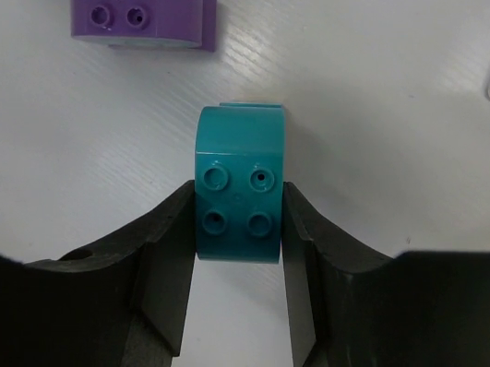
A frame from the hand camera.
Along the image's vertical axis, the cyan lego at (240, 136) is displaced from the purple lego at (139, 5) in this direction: down.
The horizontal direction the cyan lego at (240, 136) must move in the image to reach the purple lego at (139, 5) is left.
